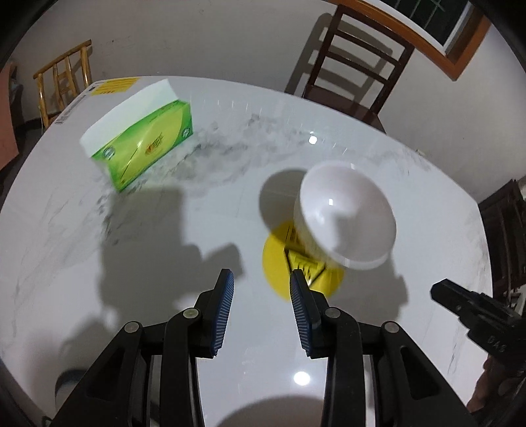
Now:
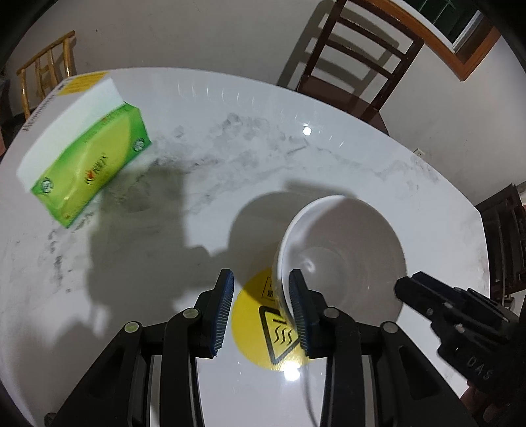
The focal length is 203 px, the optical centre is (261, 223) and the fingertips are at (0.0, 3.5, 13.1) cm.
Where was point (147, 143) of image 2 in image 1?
[191, 133]
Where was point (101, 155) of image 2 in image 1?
[160, 134]
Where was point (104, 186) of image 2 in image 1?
[155, 162]
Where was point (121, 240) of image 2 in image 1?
[171, 201]
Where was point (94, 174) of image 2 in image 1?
[152, 149]
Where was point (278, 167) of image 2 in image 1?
[293, 151]
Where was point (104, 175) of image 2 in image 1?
[158, 152]
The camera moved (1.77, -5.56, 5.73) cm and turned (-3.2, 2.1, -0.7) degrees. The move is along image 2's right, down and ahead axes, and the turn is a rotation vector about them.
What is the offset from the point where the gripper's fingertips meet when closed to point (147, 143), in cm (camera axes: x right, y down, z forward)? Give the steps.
Same point in image 1: (191, 133)
Lens distortion: too large to triangulate
Depth by eye ≈ 18.4 cm
Right of the camera ≈ -12.5 cm
Down from the camera ≈ -8.7 cm
Offset = (right, down, depth) - fingertips = (-12.5, -8.7, 18.4) - (0.0, 3.5, 13.1) = (-12.5, -12.2, 5.3) cm
Between the fingers? no
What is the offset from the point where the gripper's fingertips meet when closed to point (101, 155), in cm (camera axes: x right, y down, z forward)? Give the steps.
Same point in image 1: (160, 134)
Lens distortion: too large to triangulate
Depth by eye ≈ 13.4 cm
Right of the camera ≈ -14.6 cm
Down from the camera ≈ -6.2 cm
Offset = (right, down, depth) - fingertips = (-14.6, -6.2, 13.4) - (0.0, 3.5, 13.1) = (-14.6, -9.7, 0.3) cm
Between the fingers? no
